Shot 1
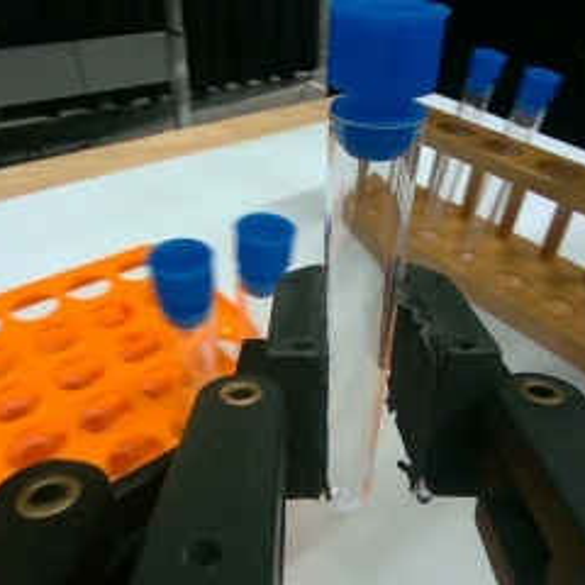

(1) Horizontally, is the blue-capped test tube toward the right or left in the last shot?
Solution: right
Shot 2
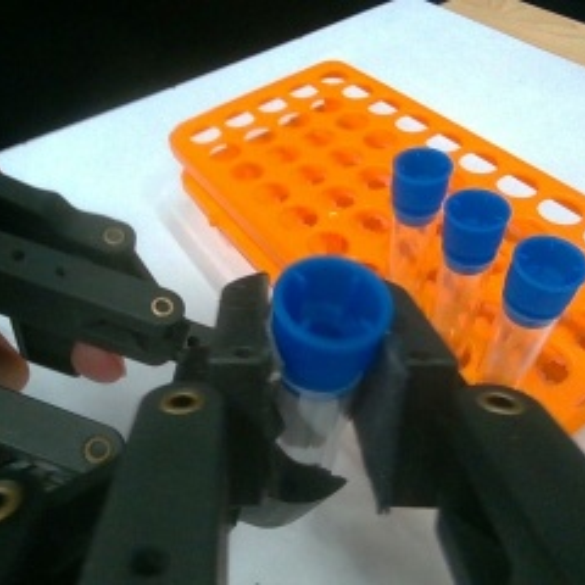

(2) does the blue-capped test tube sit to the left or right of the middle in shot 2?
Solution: right
